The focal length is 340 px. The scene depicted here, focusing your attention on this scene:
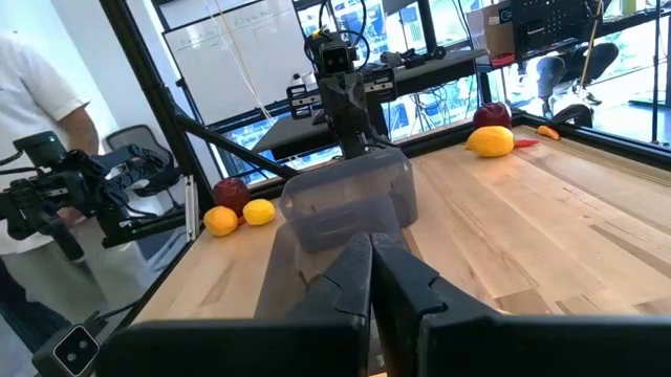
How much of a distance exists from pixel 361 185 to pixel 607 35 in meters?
2.711

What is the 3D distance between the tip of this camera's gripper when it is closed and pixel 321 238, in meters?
0.333

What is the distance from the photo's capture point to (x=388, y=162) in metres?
0.472

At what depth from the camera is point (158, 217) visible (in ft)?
2.700

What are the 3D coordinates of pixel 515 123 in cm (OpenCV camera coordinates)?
(38.0, -14.7, 74.6)

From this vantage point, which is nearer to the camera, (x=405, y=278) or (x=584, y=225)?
(x=405, y=278)

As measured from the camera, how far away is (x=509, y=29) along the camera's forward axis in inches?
85.74

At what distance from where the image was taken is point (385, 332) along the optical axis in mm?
85

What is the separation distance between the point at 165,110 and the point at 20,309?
6.038 ft

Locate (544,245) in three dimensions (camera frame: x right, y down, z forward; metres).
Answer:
(0.215, 0.060, 0.360)

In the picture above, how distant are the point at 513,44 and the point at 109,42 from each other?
3.332 m

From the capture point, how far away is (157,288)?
0.536 metres

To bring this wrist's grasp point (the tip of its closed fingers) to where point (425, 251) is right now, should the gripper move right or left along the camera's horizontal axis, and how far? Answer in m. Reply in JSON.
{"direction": "right", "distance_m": 0.090}

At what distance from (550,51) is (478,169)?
87.06 inches

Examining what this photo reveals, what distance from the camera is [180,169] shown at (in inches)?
29.22

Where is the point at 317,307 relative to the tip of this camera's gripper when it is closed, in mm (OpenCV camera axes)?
(-15, 3, -47)

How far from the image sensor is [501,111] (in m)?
0.645

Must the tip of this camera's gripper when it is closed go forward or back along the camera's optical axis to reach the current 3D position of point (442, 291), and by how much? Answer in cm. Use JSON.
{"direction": "back", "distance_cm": 4.1}

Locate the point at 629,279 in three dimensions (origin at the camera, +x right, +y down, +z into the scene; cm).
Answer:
(24.6, 7.7, 28.9)

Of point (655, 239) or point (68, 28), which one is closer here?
point (655, 239)

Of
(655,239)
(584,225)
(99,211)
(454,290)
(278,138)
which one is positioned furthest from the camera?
(278,138)

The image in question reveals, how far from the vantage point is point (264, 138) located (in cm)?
116.2

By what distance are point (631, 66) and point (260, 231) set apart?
3683 mm

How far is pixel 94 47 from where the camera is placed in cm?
304.1

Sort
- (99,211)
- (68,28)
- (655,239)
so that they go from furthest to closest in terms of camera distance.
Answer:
(68,28), (99,211), (655,239)

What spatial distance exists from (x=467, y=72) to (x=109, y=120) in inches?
134.88

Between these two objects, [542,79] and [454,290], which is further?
[542,79]
